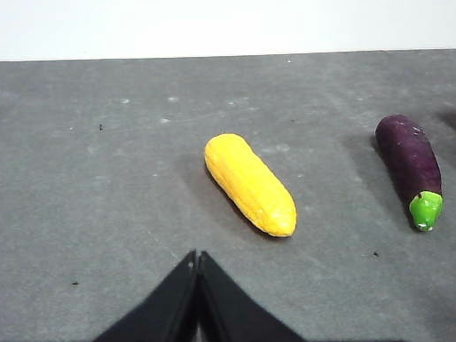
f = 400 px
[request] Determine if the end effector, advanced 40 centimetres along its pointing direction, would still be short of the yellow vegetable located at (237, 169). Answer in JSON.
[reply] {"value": false}
